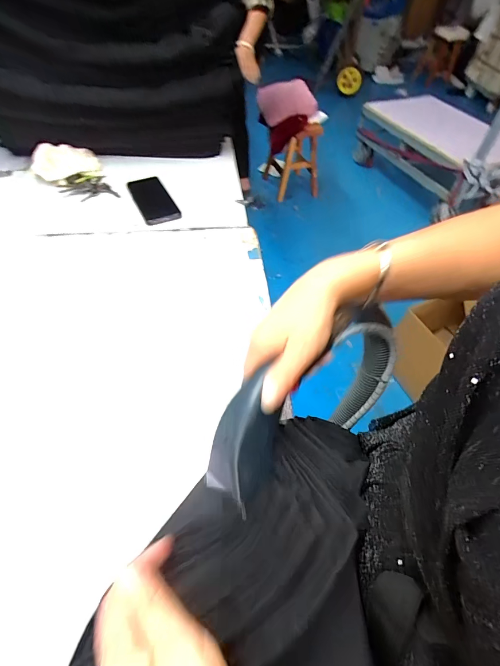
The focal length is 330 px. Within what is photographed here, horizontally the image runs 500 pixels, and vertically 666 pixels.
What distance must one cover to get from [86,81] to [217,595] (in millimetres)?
913

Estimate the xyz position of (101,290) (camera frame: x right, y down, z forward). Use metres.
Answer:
(-0.296, -0.085, 0.647)

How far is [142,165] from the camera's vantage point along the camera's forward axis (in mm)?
846

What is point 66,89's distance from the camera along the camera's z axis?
2.152 feet

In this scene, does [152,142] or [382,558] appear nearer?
[382,558]

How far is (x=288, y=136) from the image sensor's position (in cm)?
211.1

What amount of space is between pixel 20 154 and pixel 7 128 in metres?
0.070

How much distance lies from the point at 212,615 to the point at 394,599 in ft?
0.435

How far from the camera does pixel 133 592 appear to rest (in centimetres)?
20.9

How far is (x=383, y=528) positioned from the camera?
249mm

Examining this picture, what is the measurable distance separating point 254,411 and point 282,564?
0.115 m

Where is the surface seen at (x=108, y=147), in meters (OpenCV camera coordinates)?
(-0.353, -0.463, 0.812)

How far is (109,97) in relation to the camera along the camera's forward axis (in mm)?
672

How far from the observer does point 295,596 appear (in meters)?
0.233

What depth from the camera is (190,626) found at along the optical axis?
198mm

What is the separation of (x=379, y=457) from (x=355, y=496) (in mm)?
48

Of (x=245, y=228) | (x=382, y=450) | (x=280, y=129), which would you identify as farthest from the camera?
(x=280, y=129)

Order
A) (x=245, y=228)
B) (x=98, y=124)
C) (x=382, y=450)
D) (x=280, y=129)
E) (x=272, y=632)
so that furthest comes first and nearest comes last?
1. (x=280, y=129)
2. (x=98, y=124)
3. (x=245, y=228)
4. (x=382, y=450)
5. (x=272, y=632)

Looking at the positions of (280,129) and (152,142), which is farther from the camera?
(280,129)

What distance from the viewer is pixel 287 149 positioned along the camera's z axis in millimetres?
2243

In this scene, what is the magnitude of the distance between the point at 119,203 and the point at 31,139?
309mm

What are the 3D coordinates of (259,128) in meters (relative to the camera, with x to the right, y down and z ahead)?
(0.065, -1.406, 2.230)

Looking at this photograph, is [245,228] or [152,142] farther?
[152,142]
